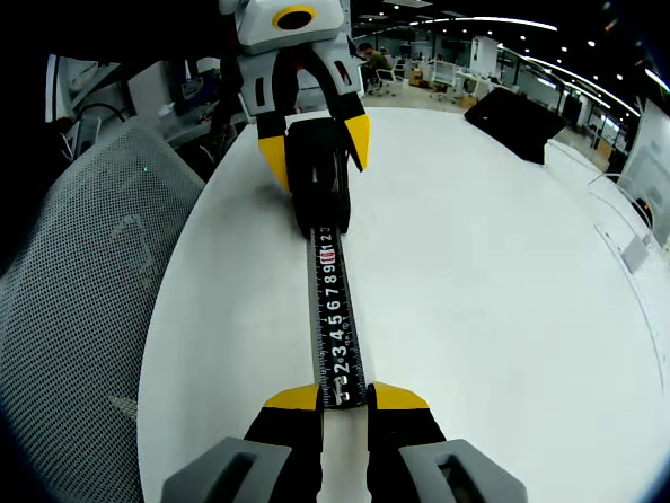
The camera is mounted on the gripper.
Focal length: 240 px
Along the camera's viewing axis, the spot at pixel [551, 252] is 0.165 metres out.
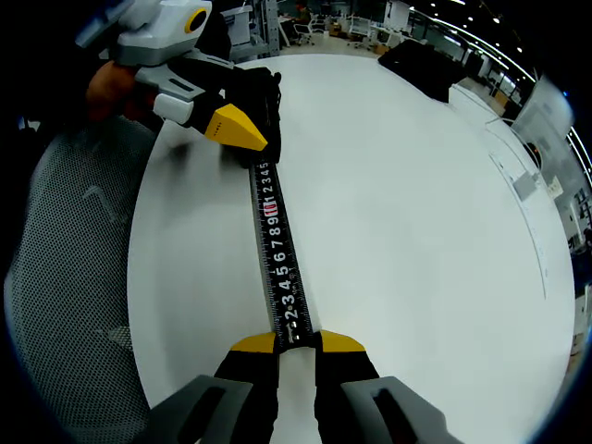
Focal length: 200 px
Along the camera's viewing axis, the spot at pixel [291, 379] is 0.110 metres out.
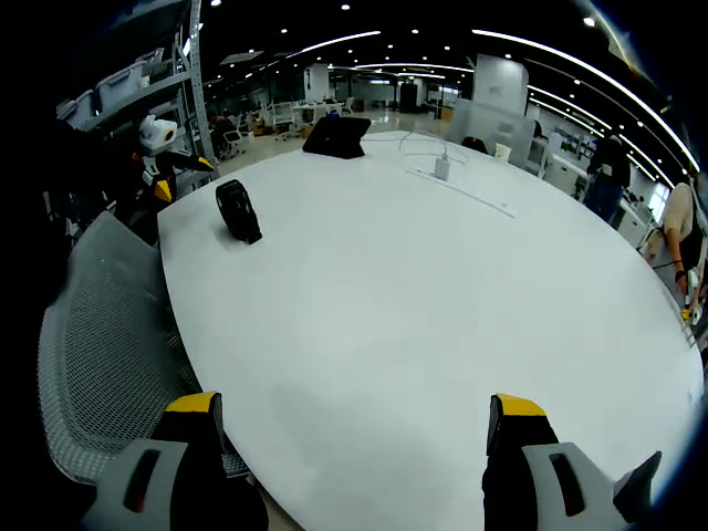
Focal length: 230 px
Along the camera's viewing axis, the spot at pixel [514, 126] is 0.737 metres out.
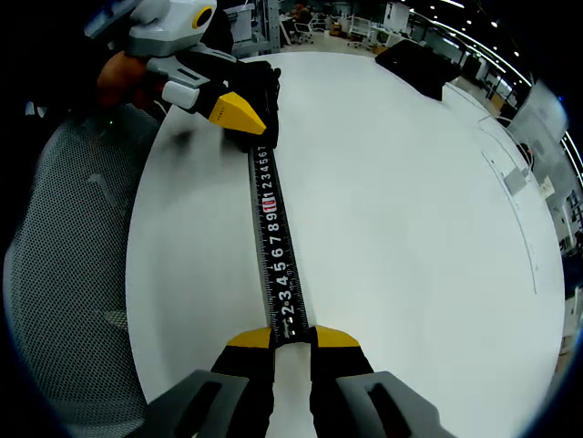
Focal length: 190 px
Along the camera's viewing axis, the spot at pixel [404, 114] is 0.218 metres out.
